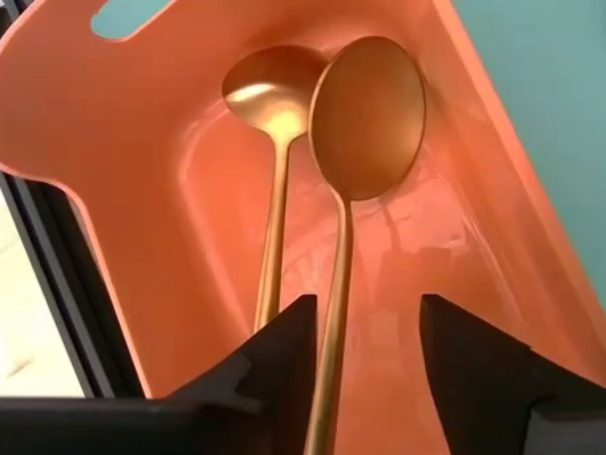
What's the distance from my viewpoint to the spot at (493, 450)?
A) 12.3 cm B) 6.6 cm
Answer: B
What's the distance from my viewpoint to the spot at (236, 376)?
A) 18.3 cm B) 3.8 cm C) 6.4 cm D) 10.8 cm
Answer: C
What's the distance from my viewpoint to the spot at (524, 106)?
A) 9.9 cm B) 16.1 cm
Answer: B
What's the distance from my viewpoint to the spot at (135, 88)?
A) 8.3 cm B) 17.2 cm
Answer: B
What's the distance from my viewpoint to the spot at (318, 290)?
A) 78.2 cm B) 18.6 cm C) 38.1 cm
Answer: B
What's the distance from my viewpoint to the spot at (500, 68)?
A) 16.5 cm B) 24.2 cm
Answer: A
